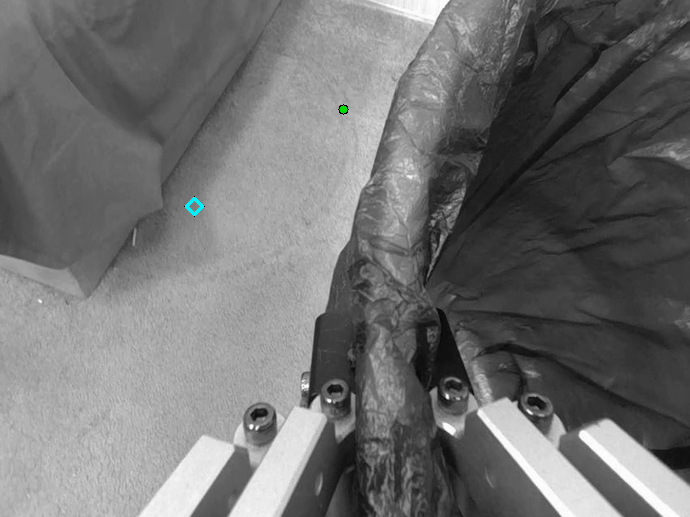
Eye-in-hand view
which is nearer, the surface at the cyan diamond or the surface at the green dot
surface at the cyan diamond
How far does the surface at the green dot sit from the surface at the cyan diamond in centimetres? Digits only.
31.8
